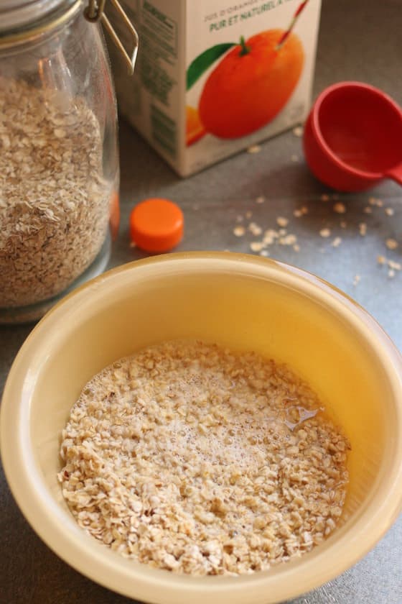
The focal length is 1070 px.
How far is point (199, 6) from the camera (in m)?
0.590
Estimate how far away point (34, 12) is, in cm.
48.0
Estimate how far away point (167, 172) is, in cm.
67.4
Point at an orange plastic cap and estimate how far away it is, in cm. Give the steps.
Position in the image: (156, 225)
Opposite edges: (130, 230), (184, 219)
Size in the image = sqrt((184 - 130)^2 + (230 - 219)^2) = 55 px
Physical size: about 3.2 cm
Distance from the camera = focal length * physical size / size in the image = 1070 * 3.2 / 55 = 62.3 cm
